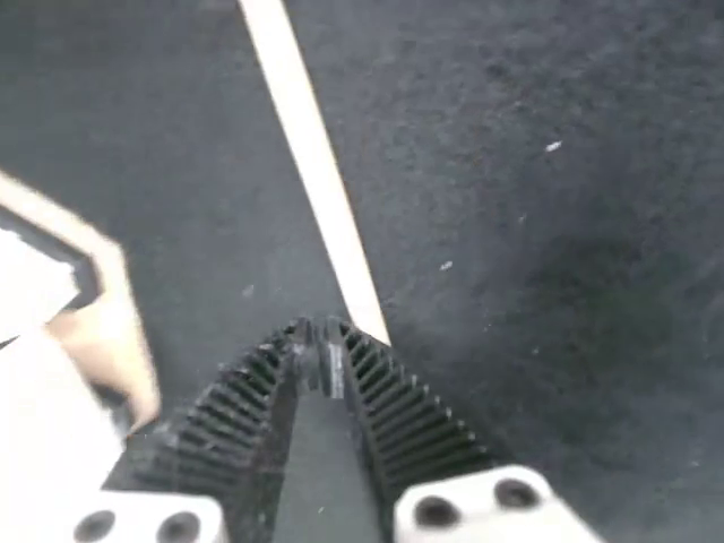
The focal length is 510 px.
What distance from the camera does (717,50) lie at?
110 mm

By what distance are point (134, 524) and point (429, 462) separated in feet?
0.154

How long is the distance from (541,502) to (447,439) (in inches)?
0.83

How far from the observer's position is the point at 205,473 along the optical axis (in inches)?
3.36

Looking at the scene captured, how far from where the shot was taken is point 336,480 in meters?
0.194

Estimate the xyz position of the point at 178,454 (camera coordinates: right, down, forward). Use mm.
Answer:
(-30, 32, 87)

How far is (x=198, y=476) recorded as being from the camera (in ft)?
0.277

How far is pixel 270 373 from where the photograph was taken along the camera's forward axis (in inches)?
4.20

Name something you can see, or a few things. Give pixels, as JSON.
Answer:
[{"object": "single chopstick", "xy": [311, 170]}]

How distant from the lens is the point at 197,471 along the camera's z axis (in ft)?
0.281

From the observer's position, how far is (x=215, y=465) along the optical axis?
87 mm

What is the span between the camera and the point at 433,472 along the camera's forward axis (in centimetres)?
8.7

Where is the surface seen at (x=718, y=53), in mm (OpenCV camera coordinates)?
(79, -46, 110)
